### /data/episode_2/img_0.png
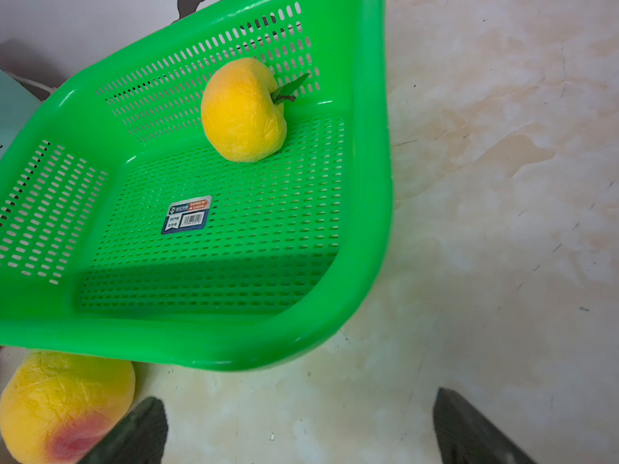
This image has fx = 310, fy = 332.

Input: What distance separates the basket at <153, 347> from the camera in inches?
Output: 5.1 in
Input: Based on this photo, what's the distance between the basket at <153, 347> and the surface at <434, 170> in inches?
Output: 8.1 in
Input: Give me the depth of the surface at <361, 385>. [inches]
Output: 7.2 in
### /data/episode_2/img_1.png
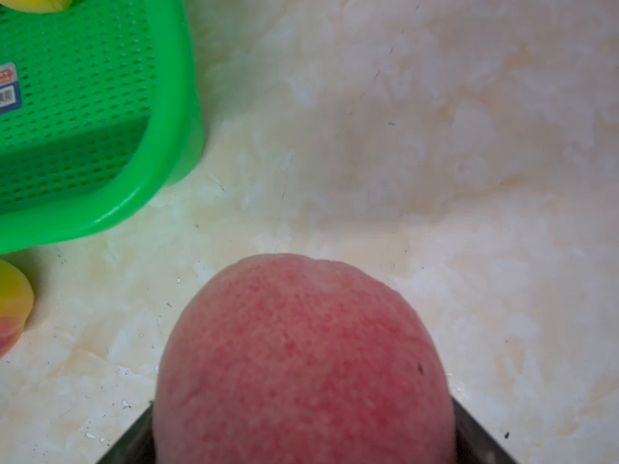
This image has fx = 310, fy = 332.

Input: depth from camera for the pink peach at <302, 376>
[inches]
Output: 2.4 in
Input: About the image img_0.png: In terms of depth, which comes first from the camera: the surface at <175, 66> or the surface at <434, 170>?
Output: The surface at <434, 170>
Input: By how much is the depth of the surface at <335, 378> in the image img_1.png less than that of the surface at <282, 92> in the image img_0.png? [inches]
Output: 8.4 in
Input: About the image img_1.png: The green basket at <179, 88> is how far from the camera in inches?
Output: 5.2 in
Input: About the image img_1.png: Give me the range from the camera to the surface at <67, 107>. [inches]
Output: 9.2 in
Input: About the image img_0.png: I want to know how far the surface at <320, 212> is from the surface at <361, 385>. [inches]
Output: 4.7 in
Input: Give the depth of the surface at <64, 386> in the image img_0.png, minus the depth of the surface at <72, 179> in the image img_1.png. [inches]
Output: -1.6 in
